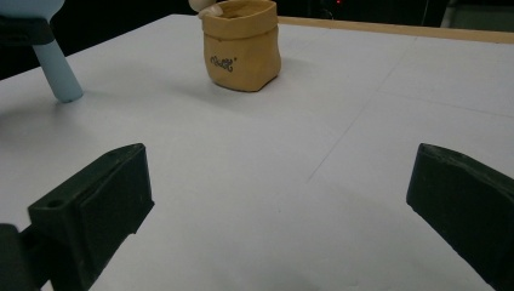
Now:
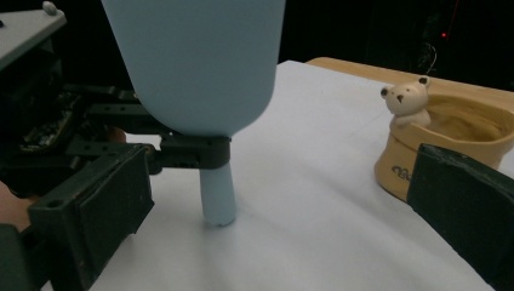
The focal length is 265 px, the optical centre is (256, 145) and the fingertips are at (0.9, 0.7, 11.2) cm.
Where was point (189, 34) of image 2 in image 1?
out of view
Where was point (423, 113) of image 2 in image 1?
[215, 5]
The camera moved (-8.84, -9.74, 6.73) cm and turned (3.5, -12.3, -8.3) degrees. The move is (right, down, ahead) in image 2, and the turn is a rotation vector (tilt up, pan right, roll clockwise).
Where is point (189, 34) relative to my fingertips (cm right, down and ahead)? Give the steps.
Match in image 1: out of view, so can't triangulate
Depth by eye ≈ 11.5 cm
Right of the camera = (x - centre x) * depth / focal length = (189 - 256) * 11.5 / 265 = -2.9 cm
Down from the camera = (y - centre y) * depth / focal length = (34 - 145) * 11.5 / 265 = -4.8 cm
From the fingertips = (right, down, depth) - fingertips = (-2.9, -4.8, 11.5) - (0.9, 0.7, 11.2) = (-3.8, -5.5, 0.3) cm
Between the fingers? no
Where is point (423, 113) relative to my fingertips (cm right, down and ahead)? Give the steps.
Match in image 1: (215, 5)
Lens distortion: small
With the camera's turn undone = (215, 5) rotated by (-3.5, 12.3, 8.3) degrees = (291, 25)
Disparity in x = 291 - 423 = -132 px
Pixels from centre = 291 - 256 = 35 px
Depth = (focal length * move right - pixels from centre * move ahead) / disparity = (265 * (-8.84) - 35 * 6.73) / (-132) = (-2342.6 - 235.55) / (-132) = -2578.15 / (-132) = 19.5 cm
Right of the camera = (x - centre x) * depth / focal length = (423 - 256) * 19.5 / 265 = 12.3 cm
Down from the camera = (y - centre y) * depth / focal length = (113 - 145) * 19.5 / 265 = -2.4 cm
From the fingertips = (right, down, depth) - fingertips = (12.3, -2.4, 19.5) - (0.9, 0.7, 11.2) = (11.4, -3.1, 8.3) cm
Between the fingers? no
